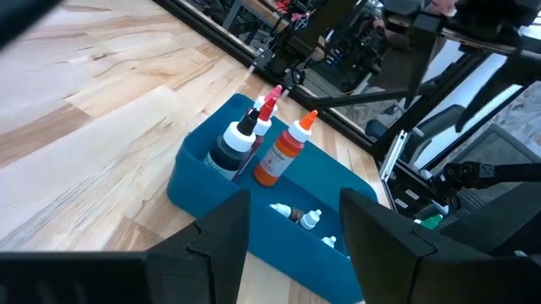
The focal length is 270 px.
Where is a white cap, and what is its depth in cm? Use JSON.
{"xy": [237, 140], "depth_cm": 24.6}
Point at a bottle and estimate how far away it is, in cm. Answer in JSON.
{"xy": [288, 146], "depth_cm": 34.2}
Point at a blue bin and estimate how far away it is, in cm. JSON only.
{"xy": [288, 246], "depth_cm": 26.5}
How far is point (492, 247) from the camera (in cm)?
144.1
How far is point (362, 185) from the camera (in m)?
0.419
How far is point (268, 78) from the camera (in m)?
0.723
